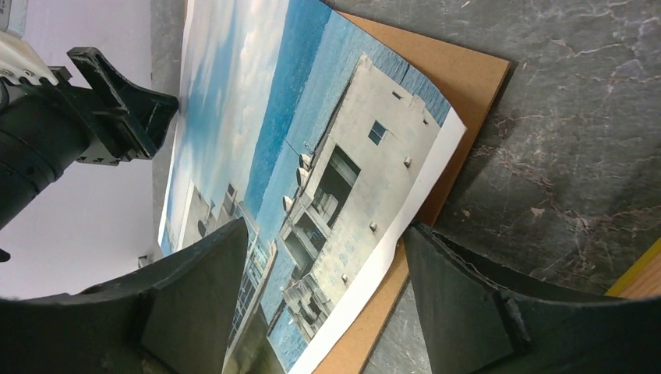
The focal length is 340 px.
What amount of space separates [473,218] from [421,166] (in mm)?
31

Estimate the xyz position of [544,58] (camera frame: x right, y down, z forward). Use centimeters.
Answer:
(7.2, -4.3, 11.1)

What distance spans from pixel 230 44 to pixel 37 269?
1.671 ft

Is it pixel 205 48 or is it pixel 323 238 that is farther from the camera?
pixel 205 48

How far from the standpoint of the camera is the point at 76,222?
1.715 feet

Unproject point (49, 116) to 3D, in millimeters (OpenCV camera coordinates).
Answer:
(-209, -54, 250)

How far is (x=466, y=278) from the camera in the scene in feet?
0.272

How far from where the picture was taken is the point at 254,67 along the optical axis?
0.798 ft

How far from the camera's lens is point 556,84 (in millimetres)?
110

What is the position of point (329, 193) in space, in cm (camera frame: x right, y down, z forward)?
(0.0, 0.3, 19.7)

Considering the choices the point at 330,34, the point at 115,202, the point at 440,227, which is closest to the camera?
the point at 440,227

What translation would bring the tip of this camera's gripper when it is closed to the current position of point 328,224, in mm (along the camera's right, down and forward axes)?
(1, 5, 52)

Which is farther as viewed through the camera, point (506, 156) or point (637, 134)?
point (506, 156)

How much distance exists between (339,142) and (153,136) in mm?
223

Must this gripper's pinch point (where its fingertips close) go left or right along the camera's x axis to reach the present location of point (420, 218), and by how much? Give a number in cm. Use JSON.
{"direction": "right", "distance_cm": 4.4}

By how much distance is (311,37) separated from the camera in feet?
0.635

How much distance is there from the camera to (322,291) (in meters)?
0.214

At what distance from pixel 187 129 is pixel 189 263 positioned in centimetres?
29.6

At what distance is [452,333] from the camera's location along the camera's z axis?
9.2 centimetres

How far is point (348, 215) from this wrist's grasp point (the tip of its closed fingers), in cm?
4.0

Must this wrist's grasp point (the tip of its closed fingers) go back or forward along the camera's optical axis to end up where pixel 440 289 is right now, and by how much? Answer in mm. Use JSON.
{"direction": "back", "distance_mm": 48}

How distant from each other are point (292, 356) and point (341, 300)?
0.273 feet

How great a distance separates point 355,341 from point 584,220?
0.453ft

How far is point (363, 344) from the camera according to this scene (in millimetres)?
194

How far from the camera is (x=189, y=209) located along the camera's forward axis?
0.379m

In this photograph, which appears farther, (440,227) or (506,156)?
(440,227)

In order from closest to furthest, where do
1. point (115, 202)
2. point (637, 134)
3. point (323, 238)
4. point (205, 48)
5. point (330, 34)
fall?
point (637, 134)
point (330, 34)
point (323, 238)
point (205, 48)
point (115, 202)
